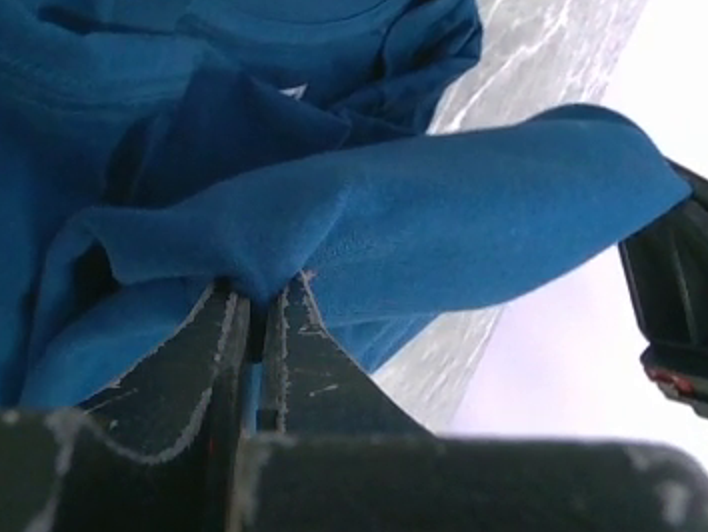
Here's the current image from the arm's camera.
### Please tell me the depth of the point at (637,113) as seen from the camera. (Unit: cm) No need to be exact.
Approximately 76 cm.

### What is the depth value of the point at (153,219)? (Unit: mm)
Somewhere near 151 mm.

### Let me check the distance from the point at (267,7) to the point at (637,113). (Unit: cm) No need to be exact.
Roughly 61 cm in a straight line.

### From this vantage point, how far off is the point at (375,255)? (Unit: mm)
Around 167 mm.

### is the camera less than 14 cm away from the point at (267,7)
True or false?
false

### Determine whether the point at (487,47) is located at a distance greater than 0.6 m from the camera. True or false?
false

